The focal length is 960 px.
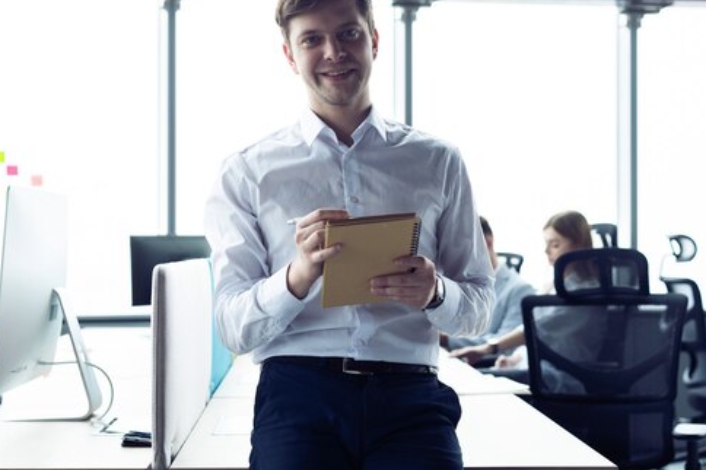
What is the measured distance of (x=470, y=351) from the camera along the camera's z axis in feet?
14.7

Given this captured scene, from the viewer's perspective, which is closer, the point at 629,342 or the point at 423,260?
the point at 423,260

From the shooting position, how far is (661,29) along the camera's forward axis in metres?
6.30

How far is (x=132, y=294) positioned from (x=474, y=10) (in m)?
3.40

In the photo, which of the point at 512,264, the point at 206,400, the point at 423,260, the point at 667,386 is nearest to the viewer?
the point at 423,260

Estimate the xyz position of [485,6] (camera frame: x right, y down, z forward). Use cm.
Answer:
(86, -149, 628)

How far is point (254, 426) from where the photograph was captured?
5.72 ft

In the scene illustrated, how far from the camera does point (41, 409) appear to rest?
2.58 meters

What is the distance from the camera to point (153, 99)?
601cm

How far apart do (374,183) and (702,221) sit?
193 inches

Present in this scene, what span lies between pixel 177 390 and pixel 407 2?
4442mm

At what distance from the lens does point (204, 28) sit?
6.04m

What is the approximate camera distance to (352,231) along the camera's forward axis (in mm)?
1577

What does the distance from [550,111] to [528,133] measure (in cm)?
20

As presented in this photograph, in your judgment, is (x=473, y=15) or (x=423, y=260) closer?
(x=423, y=260)

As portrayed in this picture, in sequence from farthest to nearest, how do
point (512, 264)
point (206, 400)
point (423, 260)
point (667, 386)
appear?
1. point (512, 264)
2. point (667, 386)
3. point (206, 400)
4. point (423, 260)

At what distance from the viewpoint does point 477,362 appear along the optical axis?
457 centimetres

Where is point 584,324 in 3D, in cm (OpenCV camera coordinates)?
(76, 30, 318)

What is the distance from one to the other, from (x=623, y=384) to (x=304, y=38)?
184 centimetres

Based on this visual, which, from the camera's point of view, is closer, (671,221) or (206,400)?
(206,400)

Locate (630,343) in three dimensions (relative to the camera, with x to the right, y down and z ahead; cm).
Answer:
(91, 35, 313)

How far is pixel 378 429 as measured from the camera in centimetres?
167

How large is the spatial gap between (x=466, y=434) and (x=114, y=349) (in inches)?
86.8
